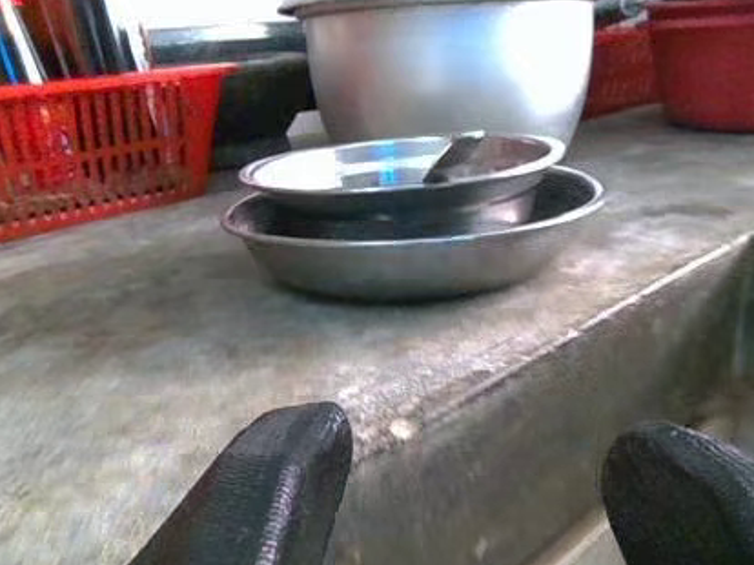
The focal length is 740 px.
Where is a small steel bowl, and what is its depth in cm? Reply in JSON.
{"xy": [363, 174], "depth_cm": 37.4}
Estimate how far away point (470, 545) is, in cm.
23.5
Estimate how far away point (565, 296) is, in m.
0.28
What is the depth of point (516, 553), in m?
0.26
